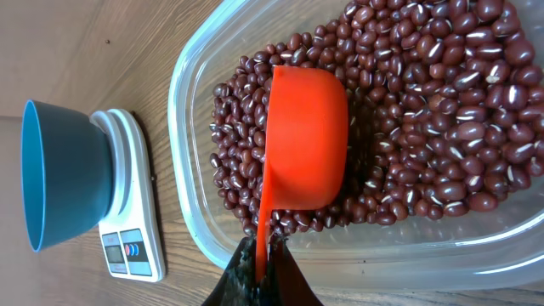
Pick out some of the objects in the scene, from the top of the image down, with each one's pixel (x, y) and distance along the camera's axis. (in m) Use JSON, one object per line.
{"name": "red bean", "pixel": [465, 23], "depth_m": 0.088}
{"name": "red bean", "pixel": [522, 53], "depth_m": 0.080}
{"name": "red bean", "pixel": [468, 79], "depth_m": 0.087}
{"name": "red bean", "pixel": [515, 97], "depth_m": 0.081}
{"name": "red bean", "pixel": [470, 130], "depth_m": 0.087}
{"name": "red bean", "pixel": [514, 152], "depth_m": 0.081}
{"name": "blue bowl", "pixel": [66, 161], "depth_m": 0.262}
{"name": "red bean", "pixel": [473, 165], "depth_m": 0.087}
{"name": "red bean", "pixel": [517, 176], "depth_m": 0.081}
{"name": "red bean", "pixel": [494, 183], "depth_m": 0.084}
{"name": "red bean", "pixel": [453, 190], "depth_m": 0.090}
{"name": "red bean", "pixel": [478, 201], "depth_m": 0.086}
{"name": "red bean", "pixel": [451, 209], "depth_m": 0.091}
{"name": "red bean", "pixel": [435, 212], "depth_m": 0.094}
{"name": "red bean", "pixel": [385, 218], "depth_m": 0.107}
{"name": "white kitchen scale", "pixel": [129, 234], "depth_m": 0.327}
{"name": "clear plastic container", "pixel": [503, 246], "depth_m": 0.114}

